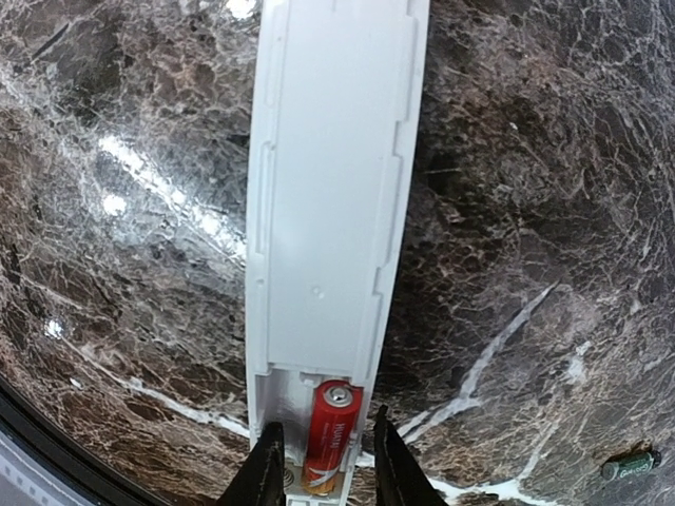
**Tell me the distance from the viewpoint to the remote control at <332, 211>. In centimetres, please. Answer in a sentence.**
From the look of it, the remote control at <332, 211> is 6.3 cm from the camera.

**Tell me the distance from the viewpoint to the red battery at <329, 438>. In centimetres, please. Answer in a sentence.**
Seen from the camera, the red battery at <329, 438> lies at a depth of 8.0 cm.

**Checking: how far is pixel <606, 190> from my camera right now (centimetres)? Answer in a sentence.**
Pixel <606, 190> sits 8.1 cm from the camera.

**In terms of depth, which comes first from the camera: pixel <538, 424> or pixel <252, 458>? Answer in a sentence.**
Pixel <538, 424> and pixel <252, 458> differ in depth, and the closer of them is pixel <252, 458>.

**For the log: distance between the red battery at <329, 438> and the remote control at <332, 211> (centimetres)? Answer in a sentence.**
The 3D distance between the red battery at <329, 438> and the remote control at <332, 211> comes to 5.5 cm.

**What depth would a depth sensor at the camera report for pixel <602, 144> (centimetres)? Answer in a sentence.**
Relative to the camera, pixel <602, 144> sits at a depth of 7.7 cm.

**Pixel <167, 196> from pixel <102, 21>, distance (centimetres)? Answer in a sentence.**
Pixel <167, 196> and pixel <102, 21> are 5.5 cm apart.

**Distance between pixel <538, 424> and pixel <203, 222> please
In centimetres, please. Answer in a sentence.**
The segment joining pixel <538, 424> and pixel <203, 222> has a length of 13.3 cm.

